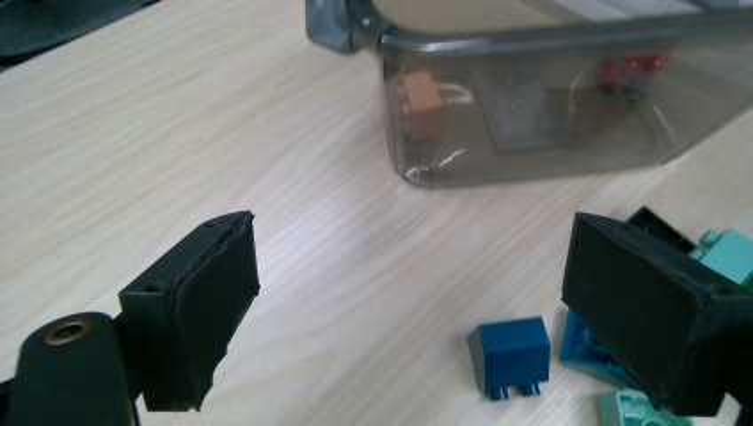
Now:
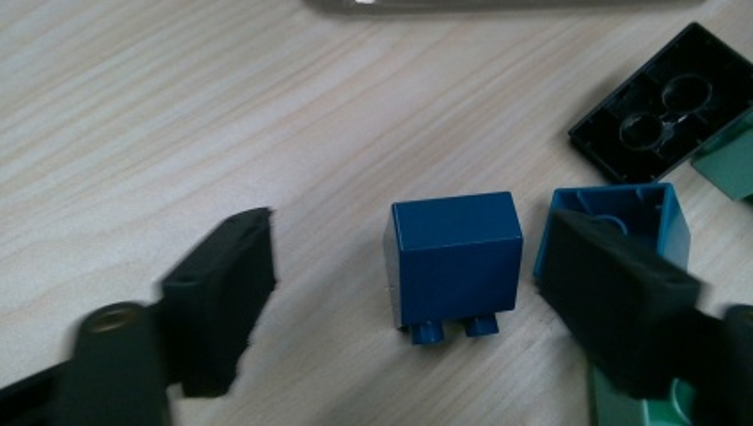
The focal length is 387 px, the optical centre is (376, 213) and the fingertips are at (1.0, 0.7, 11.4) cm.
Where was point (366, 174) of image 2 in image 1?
[453, 295]
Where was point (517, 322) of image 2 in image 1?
[551, 388]
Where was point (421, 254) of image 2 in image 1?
[495, 353]
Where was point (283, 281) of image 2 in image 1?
[409, 363]
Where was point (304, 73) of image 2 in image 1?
[408, 228]
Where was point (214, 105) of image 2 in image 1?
[356, 252]
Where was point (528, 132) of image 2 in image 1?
[551, 262]
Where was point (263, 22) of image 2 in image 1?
[379, 193]
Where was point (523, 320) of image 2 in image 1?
[555, 386]
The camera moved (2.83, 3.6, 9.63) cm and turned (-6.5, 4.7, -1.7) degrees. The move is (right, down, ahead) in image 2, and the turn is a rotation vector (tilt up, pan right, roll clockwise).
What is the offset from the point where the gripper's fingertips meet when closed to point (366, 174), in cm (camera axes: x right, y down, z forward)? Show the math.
In image 1: (453, 295)
Lens distortion: small
With the camera's turn undone = (453, 295) rotated by (6.5, -4.7, 1.7) degrees = (418, 251)
Shift in y = 251 - 174 = 77 px
Pixels from centre = 251 - 213 = 38 px
Depth = (focal length · move down - pixels from centre · move ahead) / shift = (387 · 3.6 - 38 · 9.63) / 77 = (1393.2 - 365.94) / 77 = 1027.26 / 77 = 13.3 cm
Right of the camera = (x - centre x) · depth / focal length = (366 - 376) · 13.3 / 387 = -0.3 cm
Down from the camera = (y - centre y) · depth / focal length = (174 - 213) · 13.3 / 387 = -1.3 cm
Offset = (right, down, depth) - fingertips = (-0.3, -1.3, 13.3) - (1.0, 0.7, 11.4) = (-1.3, -2.0, 1.9) cm
Between the fingers? no
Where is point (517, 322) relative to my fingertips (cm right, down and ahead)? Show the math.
In image 1: (551, 388)
Lens distortion: small, but the shift is too small to rely on once the turn is undone
Depth ≈ 12.0 cm
Right of the camera = (x - centre x) · depth / focal length = (517 - 376) · 12.0 / 387 = 4.4 cm
Down from the camera = (y - centre y) · depth / focal length = (322 - 213) · 12.0 / 387 = 3.4 cm
Offset = (right, down, depth) - fingertips = (4.4, 3.4, 12.0) - (1.0, 0.7, 11.4) = (3.4, 2.7, 0.6) cm
Between the fingers? no
